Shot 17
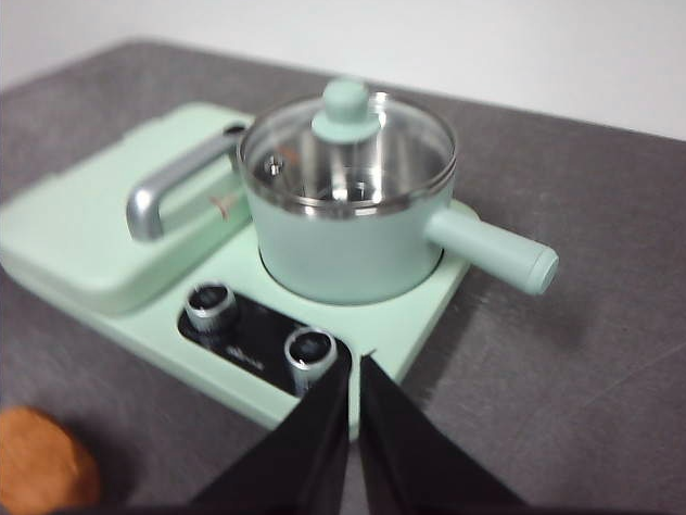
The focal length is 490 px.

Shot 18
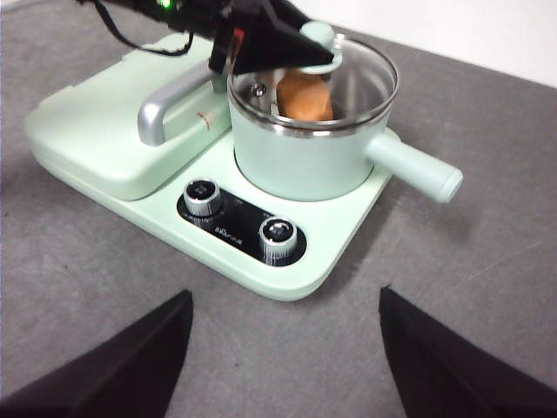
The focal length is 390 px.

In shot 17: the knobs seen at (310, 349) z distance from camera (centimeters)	30.6
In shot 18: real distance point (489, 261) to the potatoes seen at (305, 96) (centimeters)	25.6
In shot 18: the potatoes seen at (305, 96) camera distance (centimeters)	35.9
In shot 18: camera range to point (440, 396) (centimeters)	8.4
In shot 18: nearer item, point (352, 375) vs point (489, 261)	point (352, 375)
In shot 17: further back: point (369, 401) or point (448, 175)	point (448, 175)
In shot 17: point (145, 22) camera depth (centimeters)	96.0
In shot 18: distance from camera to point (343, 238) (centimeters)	35.7
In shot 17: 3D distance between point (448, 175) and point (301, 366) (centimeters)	15.6
